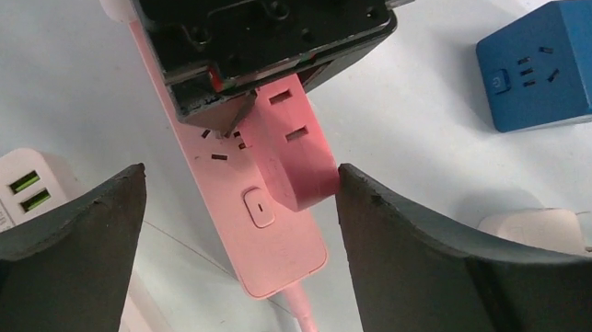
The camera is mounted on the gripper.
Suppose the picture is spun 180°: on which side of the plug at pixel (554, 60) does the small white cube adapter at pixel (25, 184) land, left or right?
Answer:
right
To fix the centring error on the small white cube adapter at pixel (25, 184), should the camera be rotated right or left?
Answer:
left
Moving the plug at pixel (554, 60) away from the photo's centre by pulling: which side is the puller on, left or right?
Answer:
right
